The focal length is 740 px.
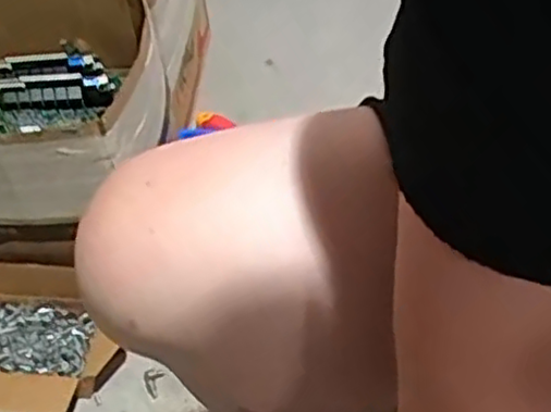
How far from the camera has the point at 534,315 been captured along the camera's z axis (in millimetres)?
294

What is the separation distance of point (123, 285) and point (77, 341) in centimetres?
54.2

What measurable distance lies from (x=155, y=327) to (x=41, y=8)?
2.017ft

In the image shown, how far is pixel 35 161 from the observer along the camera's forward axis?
76.0 centimetres

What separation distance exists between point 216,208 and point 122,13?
63.8 centimetres

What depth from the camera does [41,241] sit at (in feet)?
2.763

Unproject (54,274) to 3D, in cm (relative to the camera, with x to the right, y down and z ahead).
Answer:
(-26.3, 8.2, 87.3)

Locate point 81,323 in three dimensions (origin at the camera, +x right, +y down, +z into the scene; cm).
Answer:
(-24.1, 14.6, 90.3)

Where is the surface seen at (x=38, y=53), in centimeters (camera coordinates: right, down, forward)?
(-27.6, -17.5, 88.0)

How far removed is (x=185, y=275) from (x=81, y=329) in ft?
1.851

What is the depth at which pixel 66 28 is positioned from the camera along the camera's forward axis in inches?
36.24

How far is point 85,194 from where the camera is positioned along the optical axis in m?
0.803

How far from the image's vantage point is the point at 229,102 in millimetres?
1242

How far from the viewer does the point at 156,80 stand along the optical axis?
88.4cm

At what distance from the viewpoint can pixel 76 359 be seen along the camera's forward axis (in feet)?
2.854

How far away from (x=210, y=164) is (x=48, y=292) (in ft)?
1.820

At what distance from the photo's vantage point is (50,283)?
88.0 centimetres

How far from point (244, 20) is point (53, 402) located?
74.7cm
